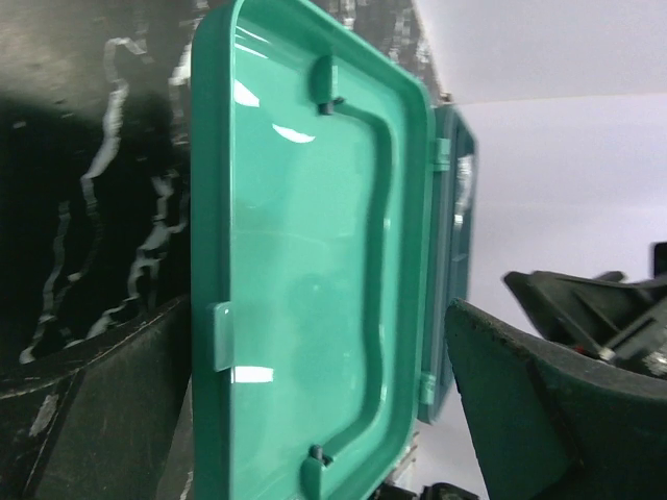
<question>Distance of the spot at pixel (39, 84) from the lens (inches)?</question>
<answer>6.2 inches.</answer>
<question>distance camera the spot at pixel (355, 180)
(Unit: inches)</question>
<answer>7.8 inches.</answer>
<question>What's the z-distance of the spot at pixel (560, 145) from the camera (inches)?</question>
<answer>33.7 inches.</answer>
